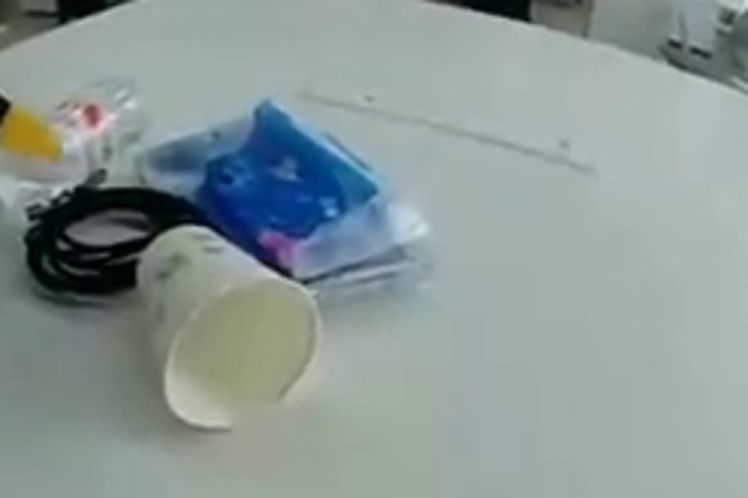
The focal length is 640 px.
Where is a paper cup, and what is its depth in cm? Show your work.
Position in the image: (236, 330)
Edges: (152, 337), (315, 306)
Apparent size = √((315 − 152)² + (337 − 306)²) = 166 px
True size ≈ 7.0 cm
Distance = focal length × true size / apparent size = 640 × 7.0 / 166 = 27.0 cm
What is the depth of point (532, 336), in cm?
33.8
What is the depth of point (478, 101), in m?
0.625
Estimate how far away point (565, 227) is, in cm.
43.1
